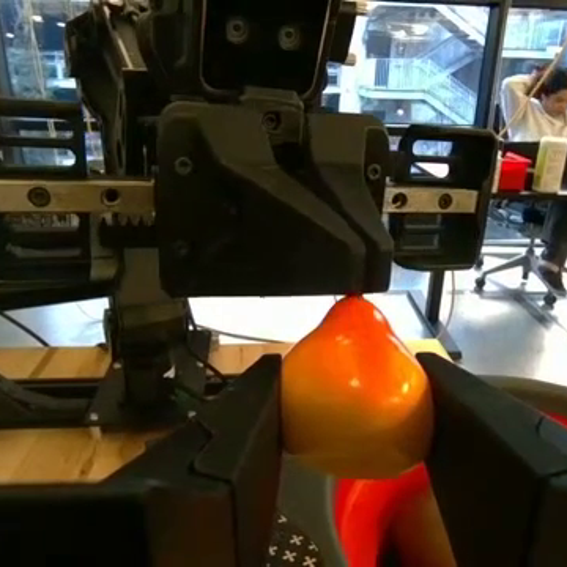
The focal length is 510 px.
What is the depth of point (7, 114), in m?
0.145
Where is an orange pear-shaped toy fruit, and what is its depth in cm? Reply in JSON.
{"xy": [355, 392], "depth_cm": 8.6}
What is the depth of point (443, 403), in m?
0.087
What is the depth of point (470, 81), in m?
3.587
